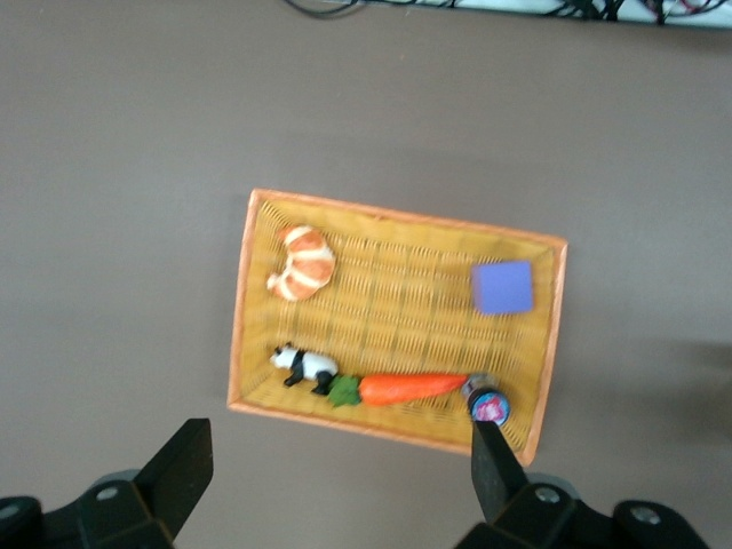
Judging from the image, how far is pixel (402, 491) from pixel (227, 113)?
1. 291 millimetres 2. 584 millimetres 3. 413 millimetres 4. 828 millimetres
2. 584 millimetres

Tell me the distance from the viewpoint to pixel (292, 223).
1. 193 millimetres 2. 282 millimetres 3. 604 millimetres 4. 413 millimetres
3. 604 millimetres

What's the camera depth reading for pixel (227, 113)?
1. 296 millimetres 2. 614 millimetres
2. 614 millimetres

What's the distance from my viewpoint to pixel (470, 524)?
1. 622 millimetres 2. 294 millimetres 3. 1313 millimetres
1. 622 millimetres

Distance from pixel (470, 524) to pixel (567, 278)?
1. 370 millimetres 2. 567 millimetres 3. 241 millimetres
1. 370 millimetres

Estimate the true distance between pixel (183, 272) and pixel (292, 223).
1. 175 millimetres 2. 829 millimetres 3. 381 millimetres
1. 175 millimetres

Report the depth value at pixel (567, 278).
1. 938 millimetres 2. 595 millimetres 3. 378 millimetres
2. 595 millimetres

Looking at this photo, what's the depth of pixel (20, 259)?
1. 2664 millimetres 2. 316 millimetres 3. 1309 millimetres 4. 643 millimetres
4. 643 millimetres

